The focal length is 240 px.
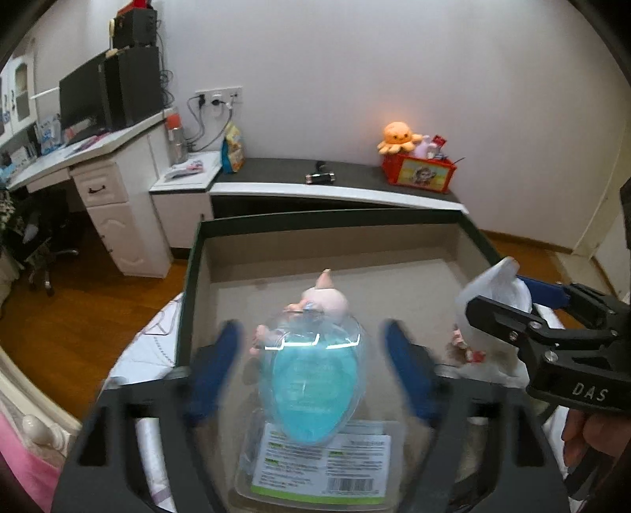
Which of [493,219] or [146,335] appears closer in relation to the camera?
[146,335]

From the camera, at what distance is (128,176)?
2.348 feet

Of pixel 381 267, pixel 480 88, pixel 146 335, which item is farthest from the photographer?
pixel 480 88

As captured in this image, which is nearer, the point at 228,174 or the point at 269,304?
the point at 269,304

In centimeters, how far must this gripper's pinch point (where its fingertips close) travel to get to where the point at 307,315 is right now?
1.0

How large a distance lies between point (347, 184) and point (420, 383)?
1.007 metres

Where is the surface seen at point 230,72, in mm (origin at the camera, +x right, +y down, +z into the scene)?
(-370, -874, 848)

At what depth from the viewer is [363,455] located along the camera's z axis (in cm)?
9.7

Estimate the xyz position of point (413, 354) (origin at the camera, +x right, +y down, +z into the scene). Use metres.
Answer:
(0.040, 0.037, 0.083)

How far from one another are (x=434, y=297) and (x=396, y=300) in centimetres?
4.3

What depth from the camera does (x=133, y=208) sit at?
30.80 inches

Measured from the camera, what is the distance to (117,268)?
1.084m

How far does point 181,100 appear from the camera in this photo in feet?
3.010

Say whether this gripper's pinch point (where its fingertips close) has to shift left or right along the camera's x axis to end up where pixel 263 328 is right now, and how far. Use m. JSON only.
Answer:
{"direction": "left", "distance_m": 0.029}

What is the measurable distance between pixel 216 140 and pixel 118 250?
0.744 m

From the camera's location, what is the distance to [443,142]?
1.033m

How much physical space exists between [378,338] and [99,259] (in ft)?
5.456

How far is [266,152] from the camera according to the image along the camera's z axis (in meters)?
1.155

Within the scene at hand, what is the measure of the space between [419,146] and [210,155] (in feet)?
3.321

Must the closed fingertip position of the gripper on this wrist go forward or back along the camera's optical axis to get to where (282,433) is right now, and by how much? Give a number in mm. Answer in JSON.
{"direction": "back", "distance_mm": 26}

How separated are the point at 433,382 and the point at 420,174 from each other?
44.93 inches

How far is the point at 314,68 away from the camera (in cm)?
85.3

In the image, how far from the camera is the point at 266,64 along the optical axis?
2.738ft

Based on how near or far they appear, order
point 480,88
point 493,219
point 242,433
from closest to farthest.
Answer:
point 242,433 < point 480,88 < point 493,219

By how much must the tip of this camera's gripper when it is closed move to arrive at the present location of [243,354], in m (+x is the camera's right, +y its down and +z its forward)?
(-0.049, 0.037, 0.038)

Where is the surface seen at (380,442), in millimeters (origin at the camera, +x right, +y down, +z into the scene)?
(40, 102, 102)

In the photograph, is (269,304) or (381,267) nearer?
(269,304)
